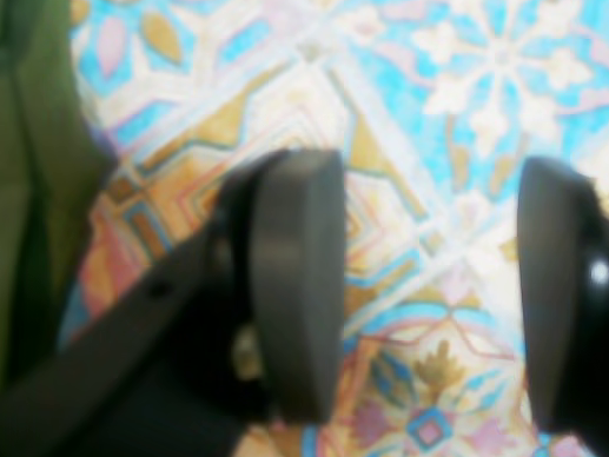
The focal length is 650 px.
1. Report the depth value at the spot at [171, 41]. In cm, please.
About 21.7 cm.
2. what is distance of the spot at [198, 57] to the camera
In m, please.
0.216 m or so.
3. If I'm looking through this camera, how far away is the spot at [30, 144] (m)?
Roughly 0.208 m.
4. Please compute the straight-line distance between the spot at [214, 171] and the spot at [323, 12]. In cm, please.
Best guess: 6.2 cm.
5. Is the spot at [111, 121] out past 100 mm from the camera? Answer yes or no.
Yes.
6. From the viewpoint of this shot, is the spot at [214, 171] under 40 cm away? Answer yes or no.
Yes.
